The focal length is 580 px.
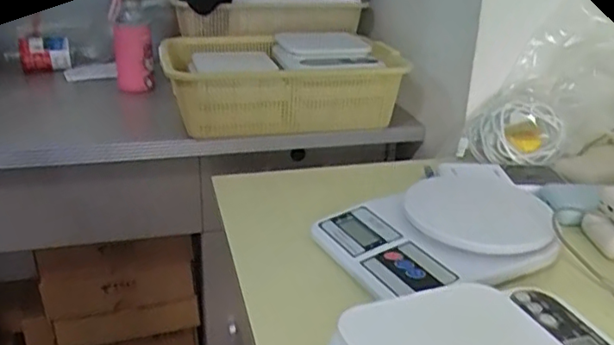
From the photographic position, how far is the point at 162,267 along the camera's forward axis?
1.018m

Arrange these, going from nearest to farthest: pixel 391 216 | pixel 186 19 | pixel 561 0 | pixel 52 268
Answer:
pixel 391 216 < pixel 561 0 < pixel 52 268 < pixel 186 19

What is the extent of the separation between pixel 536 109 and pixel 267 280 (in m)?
0.415

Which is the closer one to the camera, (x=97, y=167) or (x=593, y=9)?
(x=593, y=9)

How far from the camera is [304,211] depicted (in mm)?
750

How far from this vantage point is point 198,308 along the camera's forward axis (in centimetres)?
108.6

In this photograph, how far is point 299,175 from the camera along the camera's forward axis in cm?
74.9

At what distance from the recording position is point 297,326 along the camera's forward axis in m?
0.817

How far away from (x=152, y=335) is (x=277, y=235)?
49.0cm

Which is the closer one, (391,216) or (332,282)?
(391,216)

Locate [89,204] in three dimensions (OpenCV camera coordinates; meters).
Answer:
(-0.366, 0.054, 0.975)

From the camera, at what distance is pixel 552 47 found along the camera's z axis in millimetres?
762

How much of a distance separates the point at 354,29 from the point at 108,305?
68.2 centimetres

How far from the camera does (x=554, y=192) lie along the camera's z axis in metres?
0.646

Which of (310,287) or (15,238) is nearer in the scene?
(310,287)

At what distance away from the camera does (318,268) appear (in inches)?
31.41

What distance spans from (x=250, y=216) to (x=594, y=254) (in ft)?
1.265

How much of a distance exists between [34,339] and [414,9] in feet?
3.310

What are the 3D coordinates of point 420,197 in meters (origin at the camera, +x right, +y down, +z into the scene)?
(0.114, 0.025, 0.584)

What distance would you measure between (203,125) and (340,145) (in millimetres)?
220

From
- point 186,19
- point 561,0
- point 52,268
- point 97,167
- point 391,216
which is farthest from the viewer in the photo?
point 186,19

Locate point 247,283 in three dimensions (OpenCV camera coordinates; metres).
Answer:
(-0.078, 0.147, 0.770)

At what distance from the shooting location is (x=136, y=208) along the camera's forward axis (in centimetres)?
100.7
